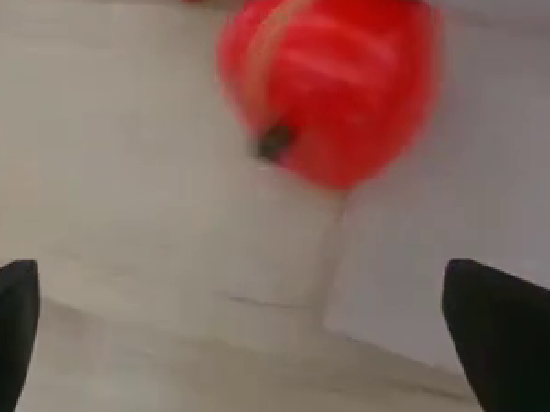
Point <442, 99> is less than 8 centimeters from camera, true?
no

